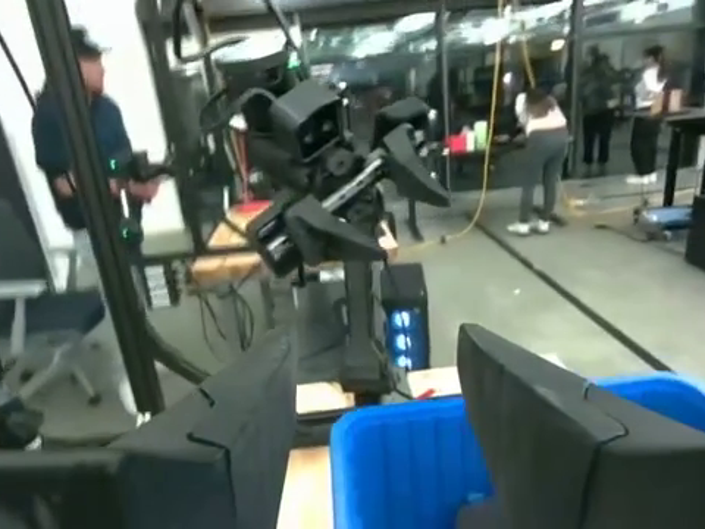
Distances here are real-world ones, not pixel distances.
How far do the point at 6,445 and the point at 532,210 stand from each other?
4.417 metres

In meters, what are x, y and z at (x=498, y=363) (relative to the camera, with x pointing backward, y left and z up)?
(-0.087, -0.026, -0.018)

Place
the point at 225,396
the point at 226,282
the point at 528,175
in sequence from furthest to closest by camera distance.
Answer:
1. the point at 528,175
2. the point at 226,282
3. the point at 225,396

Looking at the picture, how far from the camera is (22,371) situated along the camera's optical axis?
2.571 metres

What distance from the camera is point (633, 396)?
58.6cm

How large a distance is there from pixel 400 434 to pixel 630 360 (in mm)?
2309

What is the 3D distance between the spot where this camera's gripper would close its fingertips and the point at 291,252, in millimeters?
284

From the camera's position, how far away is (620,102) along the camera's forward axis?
455.5cm

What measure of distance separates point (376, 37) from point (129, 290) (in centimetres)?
452.1

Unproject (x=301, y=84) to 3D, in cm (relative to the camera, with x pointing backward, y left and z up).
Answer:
(-37.8, 4.0, 14.3)

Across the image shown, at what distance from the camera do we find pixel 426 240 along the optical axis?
4511mm

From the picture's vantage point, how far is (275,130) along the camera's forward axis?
40.3 centimetres

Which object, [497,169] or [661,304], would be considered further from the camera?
[497,169]

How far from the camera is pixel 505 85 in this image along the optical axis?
455.9cm

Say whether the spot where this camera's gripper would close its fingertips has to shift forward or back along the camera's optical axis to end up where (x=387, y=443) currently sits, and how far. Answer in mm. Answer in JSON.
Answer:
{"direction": "forward", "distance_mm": 474}

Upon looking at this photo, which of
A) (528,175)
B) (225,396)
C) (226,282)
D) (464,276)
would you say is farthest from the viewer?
(528,175)

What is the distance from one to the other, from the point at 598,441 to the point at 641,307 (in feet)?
10.822

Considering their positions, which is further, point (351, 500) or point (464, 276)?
point (464, 276)

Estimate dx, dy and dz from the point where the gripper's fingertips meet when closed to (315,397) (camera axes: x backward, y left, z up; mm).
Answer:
(-822, 81, -240)

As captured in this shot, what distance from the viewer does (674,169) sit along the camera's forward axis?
4.079 metres

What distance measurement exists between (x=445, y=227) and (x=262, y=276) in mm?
3180

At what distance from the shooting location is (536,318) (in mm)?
2943

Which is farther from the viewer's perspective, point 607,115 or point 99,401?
point 607,115

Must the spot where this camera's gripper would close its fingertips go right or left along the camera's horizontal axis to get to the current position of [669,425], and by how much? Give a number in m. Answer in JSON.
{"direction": "right", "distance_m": 0.035}

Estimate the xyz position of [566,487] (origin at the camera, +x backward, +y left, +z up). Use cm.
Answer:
(-6.8, -3.0, -3.1)

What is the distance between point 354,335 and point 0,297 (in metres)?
2.266

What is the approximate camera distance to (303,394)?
94.0 cm
